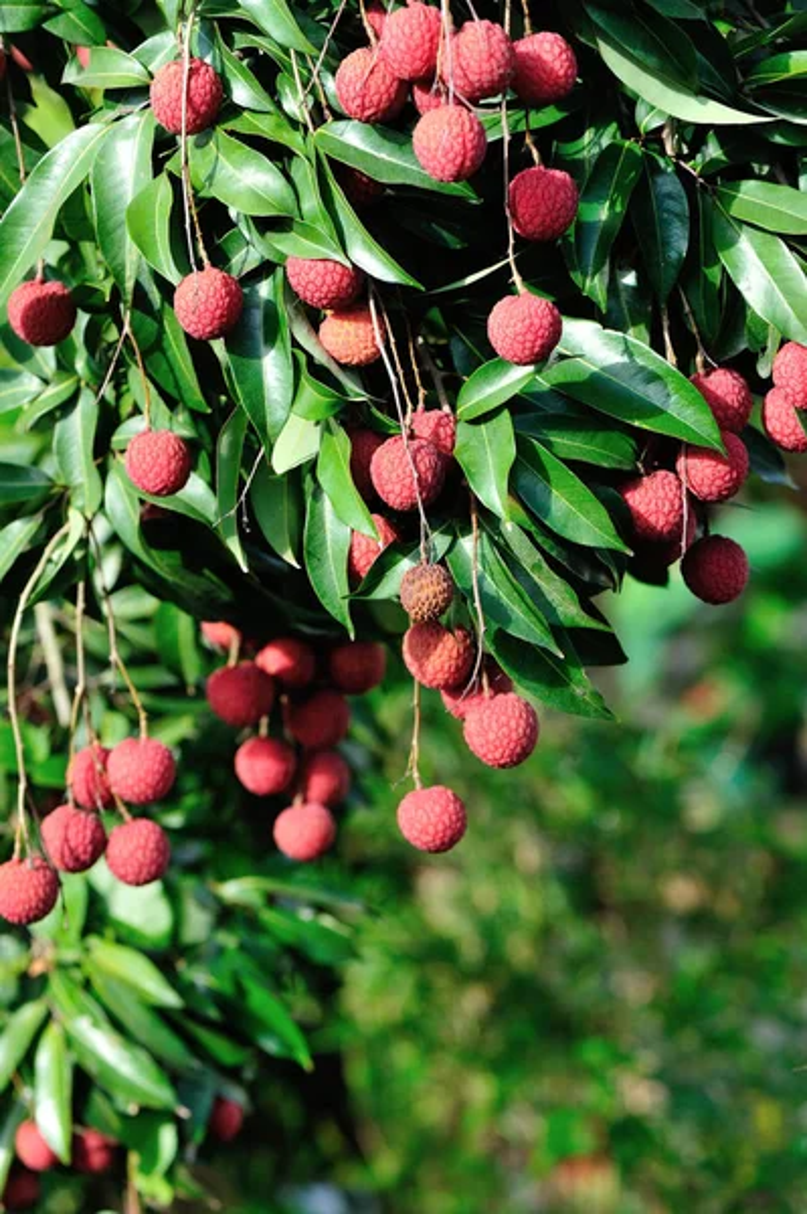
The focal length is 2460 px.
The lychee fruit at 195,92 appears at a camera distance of 108.8 cm.
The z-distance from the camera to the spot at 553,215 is 106.3 cm.
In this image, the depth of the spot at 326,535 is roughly 115.5 cm.
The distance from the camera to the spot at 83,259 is 124.2 cm.
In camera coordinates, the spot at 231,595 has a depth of 130.0 cm.
